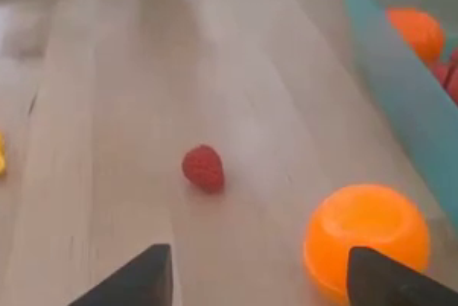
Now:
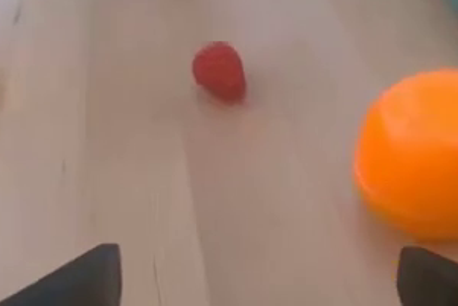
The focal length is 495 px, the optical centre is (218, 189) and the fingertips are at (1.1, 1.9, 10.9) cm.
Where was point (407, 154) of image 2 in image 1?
[339, 247]
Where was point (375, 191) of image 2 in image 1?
[319, 274]
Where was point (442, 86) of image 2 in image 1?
[364, 196]
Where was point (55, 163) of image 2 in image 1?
[66, 240]
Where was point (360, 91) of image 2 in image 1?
[315, 191]
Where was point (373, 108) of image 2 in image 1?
[316, 212]
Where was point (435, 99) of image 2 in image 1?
[359, 207]
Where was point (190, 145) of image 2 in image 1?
[178, 230]
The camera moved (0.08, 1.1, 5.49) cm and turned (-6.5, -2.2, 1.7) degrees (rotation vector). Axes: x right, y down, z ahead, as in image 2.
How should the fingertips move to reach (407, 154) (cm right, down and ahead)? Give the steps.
In image 1: (339, 247)
Lens distortion: small
With the camera's turn undone = (339, 247) rotated by (6.5, 2.2, -1.7) degrees = (359, 187)
Disparity in x = 359 − 407 = -48 px
Pixels from centre = 359 − 218 = 141 px
Depth = (focal length × move right − pixels from centre × move ahead) ÷ disparity = (495 × 0.08 − 141 × 5.49) ÷ (-48) = (39.6 − 774.09) ÷ (-48) = -734.49 ÷ (-48) = 15.3 cm
Right of the camera = (x − centre x) × depth ÷ focal length = (407 − 218) × 15.3 ÷ 495 = 5.8 cm
Down from the camera = (y − centre y) × depth ÷ focal length = (154 − 189) × 15.3 ÷ 495 = -1.1 cm
From the fingertips = (right, down, depth) − fingertips = (5.8, -1.1, 15.3) − (1.1, 1.9, 10.9) = (4.7, -3.0, 4.4) cm
Between the fingers? no
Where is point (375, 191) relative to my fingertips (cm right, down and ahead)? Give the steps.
In image 1: (319, 274)
Lens distortion: small
With the camera's turn undone = (319, 274) rotated by (6.5, 2.2, -1.7) degrees = (339, 214)
Disparity in x = 339 − 375 = -36 px
Pixels from centre = 339 − 218 = 121 px
Depth = (focal length × move right − pixels from centre × move ahead) ÷ disparity = (495 × 0.08 − 121 × 5.49) ÷ (-36) = (39.6 − 664.29) ÷ (-36) = -624.69 ÷ (-36) = 17.4 cm
Right of the camera = (x − centre x) × depth ÷ focal length = (375 − 218) × 17.4 ÷ 495 = 5.5 cm
Down from the camera = (y − centre y) × depth ÷ focal length = (191 − 189) × 17.4 ÷ 495 = 0.1 cm
From the fingertips = (right, down, depth) − fingertips = (5.5, 0.1, 17.4) − (1.1, 1.9, 10.9) = (4.4, -1.8, 6.5) cm
Between the fingers? no
